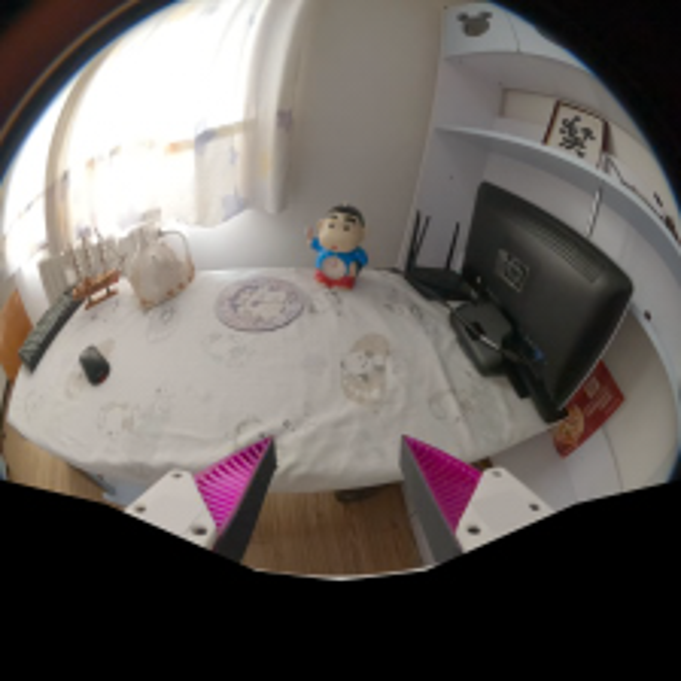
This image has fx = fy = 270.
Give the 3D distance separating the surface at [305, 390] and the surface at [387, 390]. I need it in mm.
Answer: 153
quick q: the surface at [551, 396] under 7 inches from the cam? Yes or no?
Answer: no
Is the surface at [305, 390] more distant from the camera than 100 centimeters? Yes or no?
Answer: no
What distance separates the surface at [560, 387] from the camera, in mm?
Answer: 389
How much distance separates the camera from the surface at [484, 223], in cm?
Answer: 55.0
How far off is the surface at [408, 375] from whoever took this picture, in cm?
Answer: 52.6
